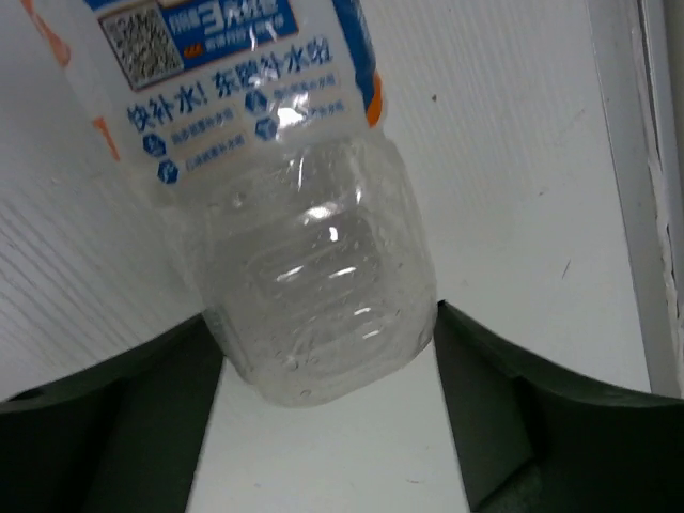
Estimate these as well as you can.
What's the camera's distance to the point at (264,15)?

Approximately 3.1 in

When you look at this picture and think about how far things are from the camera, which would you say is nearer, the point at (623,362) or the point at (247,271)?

The point at (247,271)

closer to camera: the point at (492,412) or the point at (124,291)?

The point at (492,412)

